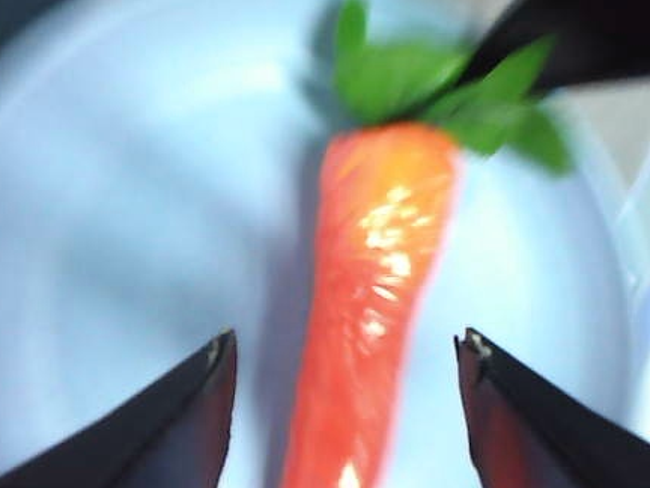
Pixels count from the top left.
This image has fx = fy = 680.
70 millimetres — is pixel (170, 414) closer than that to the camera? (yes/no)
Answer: No
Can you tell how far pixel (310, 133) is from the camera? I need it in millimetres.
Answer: Looks like 257 millimetres.
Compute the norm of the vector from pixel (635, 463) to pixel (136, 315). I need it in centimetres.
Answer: Around 17.2 centimetres.
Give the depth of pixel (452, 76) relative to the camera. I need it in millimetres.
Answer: I'd estimate 221 millimetres.
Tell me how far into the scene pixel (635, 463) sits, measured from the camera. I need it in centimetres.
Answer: That's 8.3 centimetres.
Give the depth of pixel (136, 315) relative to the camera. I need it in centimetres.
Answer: Roughly 22.4 centimetres from the viewpoint.
